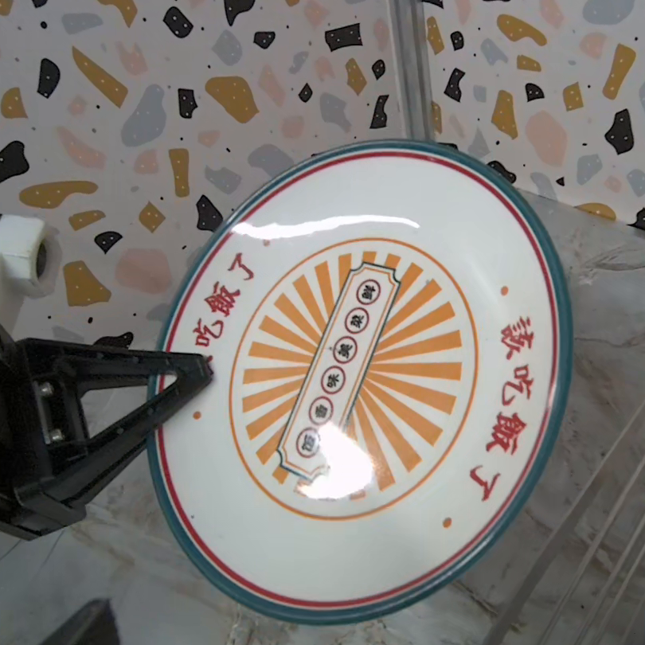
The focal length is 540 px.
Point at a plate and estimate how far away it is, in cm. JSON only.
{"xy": [372, 305], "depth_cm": 25.0}
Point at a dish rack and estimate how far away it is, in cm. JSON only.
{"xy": [568, 610], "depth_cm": 30.2}
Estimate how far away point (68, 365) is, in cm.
24.4
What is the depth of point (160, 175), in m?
0.58
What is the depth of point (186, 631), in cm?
32.7
